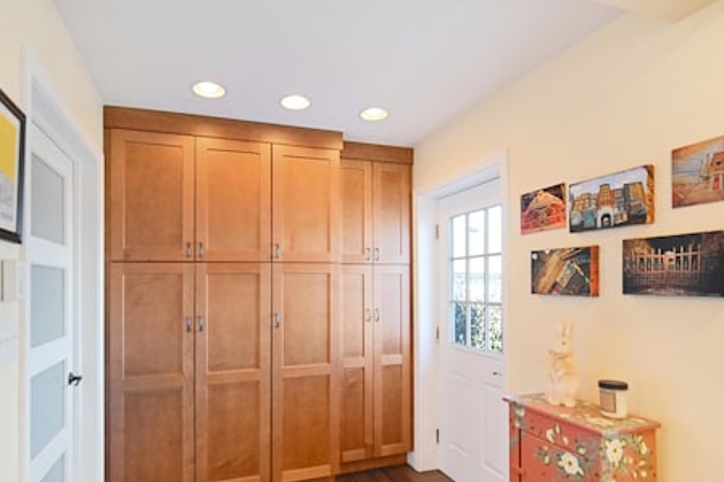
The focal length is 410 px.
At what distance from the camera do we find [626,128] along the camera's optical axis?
1.72m

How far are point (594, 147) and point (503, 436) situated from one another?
1.67m

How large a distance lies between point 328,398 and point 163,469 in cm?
108

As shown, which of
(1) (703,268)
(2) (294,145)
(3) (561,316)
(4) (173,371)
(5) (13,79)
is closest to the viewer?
(5) (13,79)

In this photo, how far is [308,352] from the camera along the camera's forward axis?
2.67 metres

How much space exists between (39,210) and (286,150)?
1456 mm

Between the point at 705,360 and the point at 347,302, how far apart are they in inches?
76.2

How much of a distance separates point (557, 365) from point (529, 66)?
4.61 ft

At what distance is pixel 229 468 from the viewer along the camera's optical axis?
2.39m

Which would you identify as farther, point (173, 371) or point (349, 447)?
point (349, 447)

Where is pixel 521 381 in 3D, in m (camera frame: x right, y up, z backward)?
(0.78, -0.71, -2.09)

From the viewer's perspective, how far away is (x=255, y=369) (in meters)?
2.51

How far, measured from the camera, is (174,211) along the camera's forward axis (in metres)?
2.40

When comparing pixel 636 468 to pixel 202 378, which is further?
pixel 202 378

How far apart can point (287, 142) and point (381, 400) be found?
193 centimetres

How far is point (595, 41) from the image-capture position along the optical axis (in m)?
1.86

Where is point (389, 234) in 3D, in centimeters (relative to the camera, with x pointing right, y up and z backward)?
(18, 4, -311)

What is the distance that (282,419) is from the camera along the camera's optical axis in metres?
2.55

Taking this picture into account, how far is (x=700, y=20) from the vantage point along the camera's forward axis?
152 cm

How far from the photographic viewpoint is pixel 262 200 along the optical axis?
8.58ft

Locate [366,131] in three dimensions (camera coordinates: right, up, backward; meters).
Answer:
(0.01, 0.74, -2.89)

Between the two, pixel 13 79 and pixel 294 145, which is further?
pixel 294 145

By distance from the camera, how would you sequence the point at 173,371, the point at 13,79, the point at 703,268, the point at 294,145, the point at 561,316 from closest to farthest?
the point at 13,79 → the point at 703,268 → the point at 561,316 → the point at 173,371 → the point at 294,145
